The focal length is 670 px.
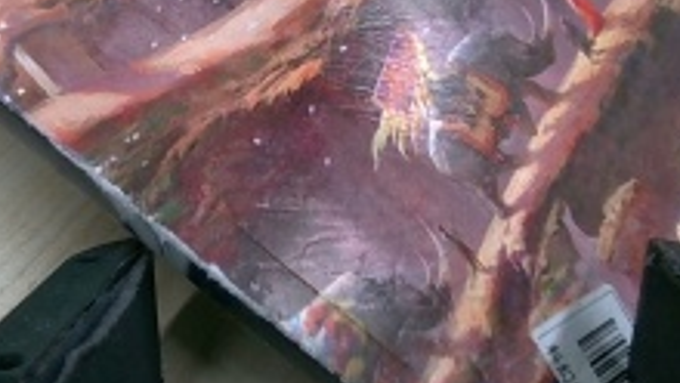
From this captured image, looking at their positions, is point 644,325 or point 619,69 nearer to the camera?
point 644,325

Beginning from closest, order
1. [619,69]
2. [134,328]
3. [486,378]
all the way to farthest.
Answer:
[134,328], [486,378], [619,69]

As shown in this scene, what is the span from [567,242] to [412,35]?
0.117 feet

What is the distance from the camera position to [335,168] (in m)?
0.089

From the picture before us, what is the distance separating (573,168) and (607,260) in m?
0.016

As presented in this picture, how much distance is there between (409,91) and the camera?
95mm

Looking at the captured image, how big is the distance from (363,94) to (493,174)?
0.070 ft

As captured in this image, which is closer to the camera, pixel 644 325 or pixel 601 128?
pixel 644 325

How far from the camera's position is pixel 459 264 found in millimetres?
90

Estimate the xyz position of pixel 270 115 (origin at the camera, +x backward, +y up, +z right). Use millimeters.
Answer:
(-86, 9, -9)

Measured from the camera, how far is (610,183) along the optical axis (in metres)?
0.097

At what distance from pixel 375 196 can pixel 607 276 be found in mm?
32

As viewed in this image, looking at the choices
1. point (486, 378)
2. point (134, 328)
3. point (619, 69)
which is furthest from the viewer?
point (619, 69)

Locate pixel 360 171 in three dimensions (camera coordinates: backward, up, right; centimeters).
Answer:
(-9.0, 0.3, 0.3)

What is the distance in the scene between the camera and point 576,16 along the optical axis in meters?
0.105

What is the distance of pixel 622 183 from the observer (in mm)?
97

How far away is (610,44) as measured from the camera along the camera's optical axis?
0.106 meters

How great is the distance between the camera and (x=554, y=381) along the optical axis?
0.267 feet

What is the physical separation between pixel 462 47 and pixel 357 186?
27mm

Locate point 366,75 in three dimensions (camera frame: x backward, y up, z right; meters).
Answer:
(-0.094, 0.016, 0.004)

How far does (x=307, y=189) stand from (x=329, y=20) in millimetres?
23

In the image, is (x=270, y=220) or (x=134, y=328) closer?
(x=134, y=328)

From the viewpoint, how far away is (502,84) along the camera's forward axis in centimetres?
9.9
